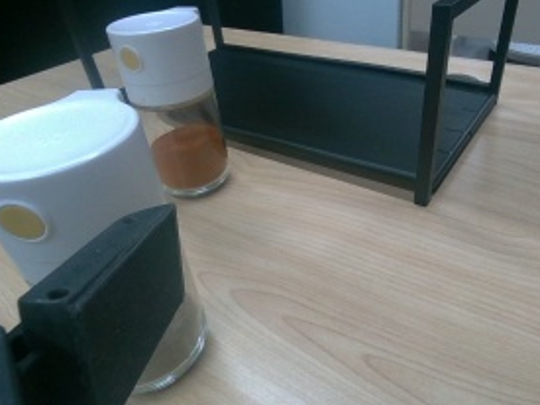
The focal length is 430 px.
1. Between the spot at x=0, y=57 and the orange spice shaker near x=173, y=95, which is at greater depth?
The spot at x=0, y=57.
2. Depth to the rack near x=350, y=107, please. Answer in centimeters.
That's 45 cm.
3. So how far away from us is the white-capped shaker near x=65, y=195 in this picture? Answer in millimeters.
Maybe 152 mm.
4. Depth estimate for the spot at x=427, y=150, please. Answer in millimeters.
Its depth is about 283 mm.
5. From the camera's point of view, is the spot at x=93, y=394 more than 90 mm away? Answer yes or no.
no
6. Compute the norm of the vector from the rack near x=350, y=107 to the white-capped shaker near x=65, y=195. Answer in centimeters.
About 35 cm apart.
